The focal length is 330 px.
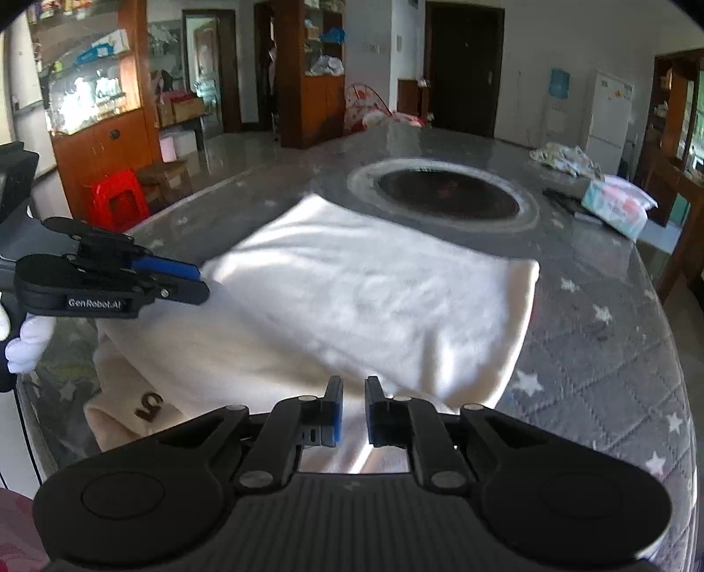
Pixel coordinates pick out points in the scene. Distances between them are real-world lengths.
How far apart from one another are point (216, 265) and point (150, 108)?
2.15 meters

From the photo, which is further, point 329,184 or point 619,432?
point 329,184

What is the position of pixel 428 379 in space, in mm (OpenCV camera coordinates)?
(48, 47, 200)

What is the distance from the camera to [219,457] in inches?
2.49

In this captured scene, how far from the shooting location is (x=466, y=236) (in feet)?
1.18

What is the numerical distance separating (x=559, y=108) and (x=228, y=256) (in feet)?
14.20

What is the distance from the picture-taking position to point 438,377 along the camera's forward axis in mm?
199

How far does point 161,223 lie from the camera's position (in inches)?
15.60

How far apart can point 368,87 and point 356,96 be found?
18.6 centimetres

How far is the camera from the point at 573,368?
0.682ft

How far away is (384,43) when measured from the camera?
108.74 inches

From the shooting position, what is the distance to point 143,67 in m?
1.34

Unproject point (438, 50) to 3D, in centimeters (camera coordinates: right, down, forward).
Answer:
(114.2, -334.4, 323.9)

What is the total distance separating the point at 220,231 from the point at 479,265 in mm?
295

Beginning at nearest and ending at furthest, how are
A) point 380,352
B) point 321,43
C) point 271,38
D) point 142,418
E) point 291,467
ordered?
point 291,467
point 142,418
point 380,352
point 321,43
point 271,38

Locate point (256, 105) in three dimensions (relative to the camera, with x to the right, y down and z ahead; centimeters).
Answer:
(-133.8, -278.5, 383.8)

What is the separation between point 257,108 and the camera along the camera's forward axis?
386.5cm

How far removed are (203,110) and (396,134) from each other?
3660 millimetres

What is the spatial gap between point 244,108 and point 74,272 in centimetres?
493.9

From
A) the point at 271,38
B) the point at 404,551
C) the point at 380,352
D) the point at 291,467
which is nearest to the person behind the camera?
the point at 404,551

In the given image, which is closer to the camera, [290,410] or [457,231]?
[290,410]

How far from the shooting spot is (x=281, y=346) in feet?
0.70
